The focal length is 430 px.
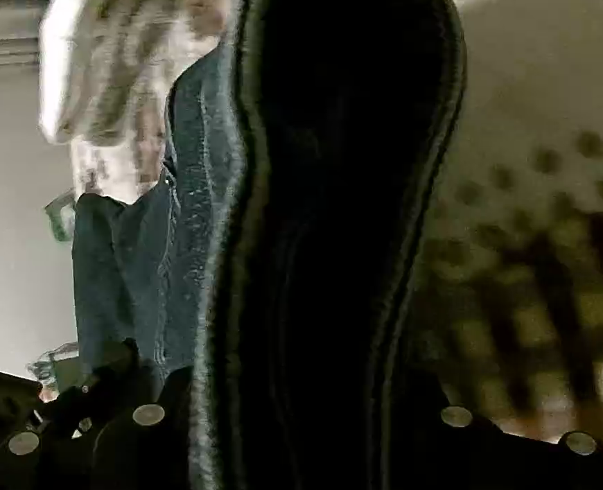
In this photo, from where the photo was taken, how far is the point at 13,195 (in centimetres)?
180.4

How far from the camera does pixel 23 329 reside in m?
1.692

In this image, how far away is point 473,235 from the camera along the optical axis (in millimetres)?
162

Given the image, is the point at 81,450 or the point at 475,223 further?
the point at 475,223

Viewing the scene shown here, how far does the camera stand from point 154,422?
0.271 feet

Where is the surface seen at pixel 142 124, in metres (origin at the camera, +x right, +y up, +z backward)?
(-0.193, 0.144, -0.477)

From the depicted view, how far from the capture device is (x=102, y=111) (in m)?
0.471

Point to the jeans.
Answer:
[344,184]

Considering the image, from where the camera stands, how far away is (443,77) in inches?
3.20

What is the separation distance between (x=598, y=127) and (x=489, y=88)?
0.150 feet

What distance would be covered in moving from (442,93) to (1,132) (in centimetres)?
246.3

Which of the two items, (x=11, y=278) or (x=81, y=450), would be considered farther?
(x=11, y=278)

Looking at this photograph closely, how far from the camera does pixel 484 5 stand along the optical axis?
0.135m

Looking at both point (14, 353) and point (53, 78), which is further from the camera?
point (14, 353)

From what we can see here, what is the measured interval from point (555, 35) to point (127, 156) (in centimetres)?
54.3

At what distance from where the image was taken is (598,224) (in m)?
0.119

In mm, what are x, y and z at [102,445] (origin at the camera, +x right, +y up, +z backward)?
(-40, -41, -72)

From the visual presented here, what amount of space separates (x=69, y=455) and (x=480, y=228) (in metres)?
0.156
